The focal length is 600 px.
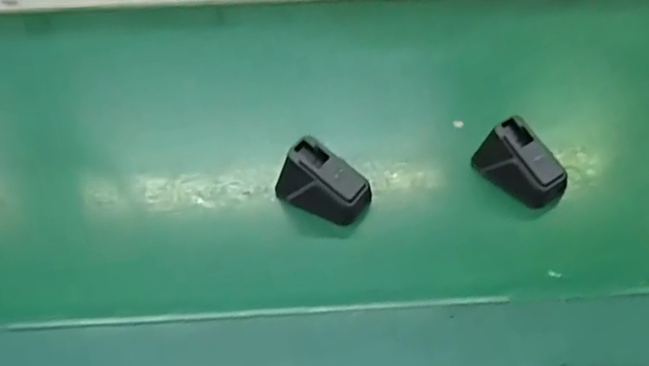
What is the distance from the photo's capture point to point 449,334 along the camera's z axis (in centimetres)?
37.8

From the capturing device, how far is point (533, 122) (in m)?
1.382

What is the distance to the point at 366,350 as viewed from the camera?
0.379 m

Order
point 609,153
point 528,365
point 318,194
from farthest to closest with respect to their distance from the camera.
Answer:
point 609,153, point 318,194, point 528,365

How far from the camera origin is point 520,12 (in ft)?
3.989

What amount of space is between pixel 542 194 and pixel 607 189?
1.047 m

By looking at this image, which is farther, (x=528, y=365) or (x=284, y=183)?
(x=284, y=183)

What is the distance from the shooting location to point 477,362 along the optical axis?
36.9cm

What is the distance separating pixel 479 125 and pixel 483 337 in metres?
1.093

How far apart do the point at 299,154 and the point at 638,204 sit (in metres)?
1.163

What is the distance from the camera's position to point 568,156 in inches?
54.23

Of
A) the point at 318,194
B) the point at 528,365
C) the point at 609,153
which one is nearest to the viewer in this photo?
the point at 528,365

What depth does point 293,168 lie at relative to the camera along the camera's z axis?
1.465ft

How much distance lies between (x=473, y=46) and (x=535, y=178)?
3.000ft

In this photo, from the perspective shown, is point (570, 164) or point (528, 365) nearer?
point (528, 365)

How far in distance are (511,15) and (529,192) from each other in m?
0.878

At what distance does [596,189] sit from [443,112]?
39.9 cm

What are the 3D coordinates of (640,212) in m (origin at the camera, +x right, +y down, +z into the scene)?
(0.715, 0.066, 1.351)

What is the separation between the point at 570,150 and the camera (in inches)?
53.78

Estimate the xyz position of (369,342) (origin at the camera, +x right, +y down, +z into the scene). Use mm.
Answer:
(29, 102, 381)

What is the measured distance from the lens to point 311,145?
1.489 feet

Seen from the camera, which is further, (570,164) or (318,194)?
(570,164)

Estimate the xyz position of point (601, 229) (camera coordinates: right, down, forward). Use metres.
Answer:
(0.668, 0.112, 1.440)
